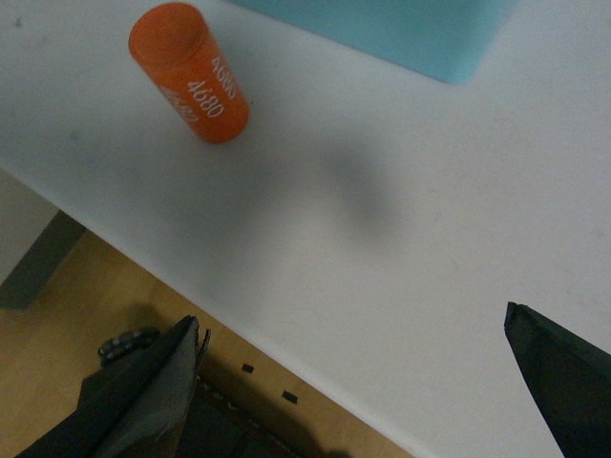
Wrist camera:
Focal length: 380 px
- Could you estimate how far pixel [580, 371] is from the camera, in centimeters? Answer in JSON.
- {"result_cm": 7.4}
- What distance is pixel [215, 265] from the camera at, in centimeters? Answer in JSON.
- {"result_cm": 24.7}
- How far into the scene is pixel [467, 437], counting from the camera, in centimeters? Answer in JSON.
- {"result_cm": 19.8}
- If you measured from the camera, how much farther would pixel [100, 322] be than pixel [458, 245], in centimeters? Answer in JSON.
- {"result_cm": 84.8}
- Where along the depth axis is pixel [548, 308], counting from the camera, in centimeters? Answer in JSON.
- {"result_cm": 21.1}
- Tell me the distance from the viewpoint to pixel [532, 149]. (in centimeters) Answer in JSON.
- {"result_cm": 24.0}
